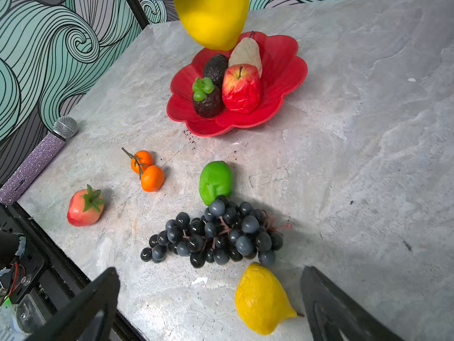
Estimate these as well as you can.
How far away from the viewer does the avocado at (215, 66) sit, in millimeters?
367 millimeters.
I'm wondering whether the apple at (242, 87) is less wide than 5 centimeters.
No.
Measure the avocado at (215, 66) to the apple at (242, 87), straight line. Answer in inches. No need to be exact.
4 inches.
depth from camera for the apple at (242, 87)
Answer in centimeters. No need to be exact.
30 centimeters.
